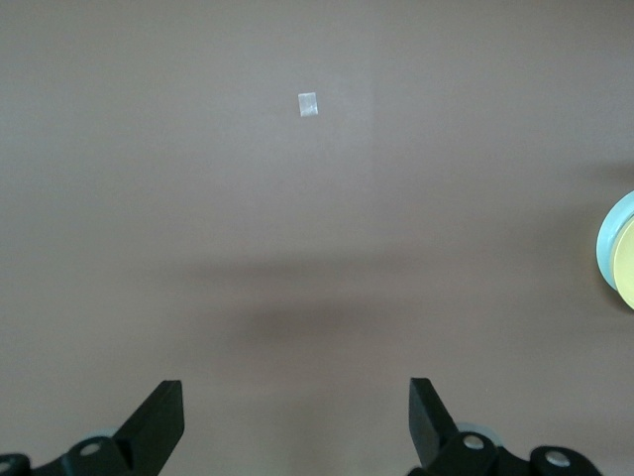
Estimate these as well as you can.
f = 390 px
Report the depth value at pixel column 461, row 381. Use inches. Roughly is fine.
24 inches, roughly.
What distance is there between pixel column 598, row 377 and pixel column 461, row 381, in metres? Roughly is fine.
Approximately 0.23 metres.
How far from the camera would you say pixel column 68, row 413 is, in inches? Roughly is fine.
Its depth is about 24 inches.
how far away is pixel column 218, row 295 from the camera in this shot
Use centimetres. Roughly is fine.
Approximately 58 centimetres.
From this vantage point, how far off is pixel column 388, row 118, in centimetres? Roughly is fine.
It's 54 centimetres away.
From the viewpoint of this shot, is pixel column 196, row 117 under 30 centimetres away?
No
